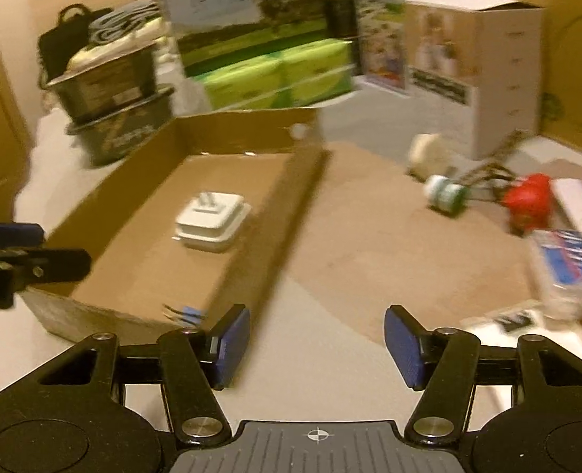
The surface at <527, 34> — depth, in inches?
About 14.0 in from the camera.
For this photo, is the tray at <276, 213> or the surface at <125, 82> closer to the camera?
Should be the tray at <276, 213>.
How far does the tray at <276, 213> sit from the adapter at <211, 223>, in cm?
About 6.9 cm, straight-line.
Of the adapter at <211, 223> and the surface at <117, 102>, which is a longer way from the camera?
The surface at <117, 102> is more distant.
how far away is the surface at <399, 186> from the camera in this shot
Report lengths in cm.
41.5 cm, roughly.
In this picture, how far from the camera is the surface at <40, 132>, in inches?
It's roughly 36.9 in from the lens.
